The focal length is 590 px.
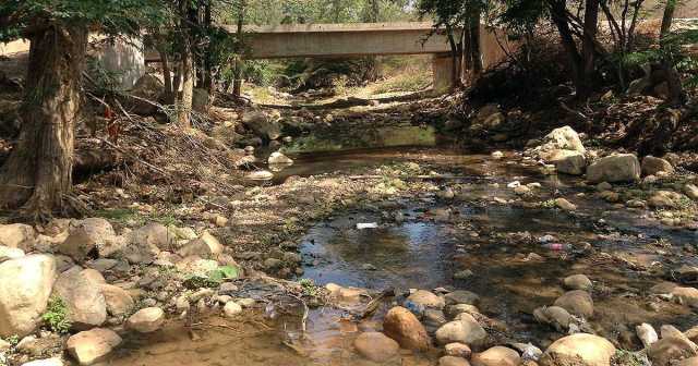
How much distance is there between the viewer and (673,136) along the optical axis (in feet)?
41.5

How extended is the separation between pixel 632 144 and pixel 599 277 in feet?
27.1

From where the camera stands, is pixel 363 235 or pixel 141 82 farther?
pixel 141 82

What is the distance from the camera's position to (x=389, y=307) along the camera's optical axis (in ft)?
17.7

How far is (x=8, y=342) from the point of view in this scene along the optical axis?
4.38 metres

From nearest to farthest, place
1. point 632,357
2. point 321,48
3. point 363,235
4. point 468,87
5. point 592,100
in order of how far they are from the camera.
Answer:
point 632,357 < point 363,235 < point 592,100 < point 468,87 < point 321,48

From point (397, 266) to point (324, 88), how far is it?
121ft

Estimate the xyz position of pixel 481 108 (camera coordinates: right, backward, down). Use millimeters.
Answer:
(4718, -21141, -2660)

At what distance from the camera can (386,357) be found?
14.5 feet

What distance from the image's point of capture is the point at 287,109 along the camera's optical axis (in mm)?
29359

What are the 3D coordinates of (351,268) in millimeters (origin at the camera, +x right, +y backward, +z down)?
(31, -6824, 984)

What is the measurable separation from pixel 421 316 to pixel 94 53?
34.0ft

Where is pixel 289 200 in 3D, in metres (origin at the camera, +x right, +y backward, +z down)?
(-0.98, -9.78, 0.30)

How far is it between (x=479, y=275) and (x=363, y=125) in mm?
17551

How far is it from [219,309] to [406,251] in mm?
2898

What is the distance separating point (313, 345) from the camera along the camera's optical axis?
4.64m

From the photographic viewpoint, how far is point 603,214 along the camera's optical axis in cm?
898

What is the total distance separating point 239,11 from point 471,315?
17.0 metres

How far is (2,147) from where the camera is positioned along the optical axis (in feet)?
30.3

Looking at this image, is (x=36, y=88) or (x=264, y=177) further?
(x=264, y=177)

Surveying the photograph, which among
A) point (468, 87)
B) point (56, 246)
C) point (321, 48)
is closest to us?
point (56, 246)

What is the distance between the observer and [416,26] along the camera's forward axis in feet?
101

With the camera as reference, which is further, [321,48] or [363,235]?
[321,48]
